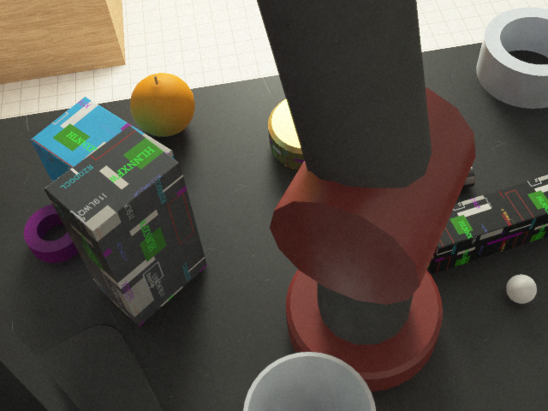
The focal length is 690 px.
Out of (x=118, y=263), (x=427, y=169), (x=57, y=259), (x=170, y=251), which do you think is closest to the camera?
(x=427, y=169)

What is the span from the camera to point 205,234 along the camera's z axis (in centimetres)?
67.2

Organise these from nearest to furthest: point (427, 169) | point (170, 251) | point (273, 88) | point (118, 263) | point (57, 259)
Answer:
point (427, 169), point (118, 263), point (170, 251), point (57, 259), point (273, 88)

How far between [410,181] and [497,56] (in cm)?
38.6

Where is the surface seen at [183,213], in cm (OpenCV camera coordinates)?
(-7.5, 0.7, 56.8)

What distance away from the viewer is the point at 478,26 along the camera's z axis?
2.158m

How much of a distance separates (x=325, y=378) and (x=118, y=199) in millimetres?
200

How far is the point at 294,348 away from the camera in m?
0.589

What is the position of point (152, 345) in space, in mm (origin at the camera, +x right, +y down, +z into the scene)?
(-107, 124, 606)

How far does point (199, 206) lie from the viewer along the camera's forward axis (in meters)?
0.691

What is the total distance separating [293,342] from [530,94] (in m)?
0.375

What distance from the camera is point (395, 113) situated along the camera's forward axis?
0.357m

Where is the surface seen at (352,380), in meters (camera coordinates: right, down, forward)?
(0.054, 0.120, 0.471)

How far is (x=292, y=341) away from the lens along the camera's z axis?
0.584 meters

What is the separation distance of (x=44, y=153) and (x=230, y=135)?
0.646ft

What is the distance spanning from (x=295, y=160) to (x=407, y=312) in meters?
0.213

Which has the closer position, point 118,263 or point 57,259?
point 118,263

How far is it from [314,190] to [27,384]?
192mm

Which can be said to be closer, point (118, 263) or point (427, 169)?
point (427, 169)

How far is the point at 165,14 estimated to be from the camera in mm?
2281

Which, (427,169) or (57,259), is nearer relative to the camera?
(427,169)

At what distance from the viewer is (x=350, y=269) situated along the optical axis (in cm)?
43.3

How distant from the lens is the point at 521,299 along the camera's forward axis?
1.948 ft
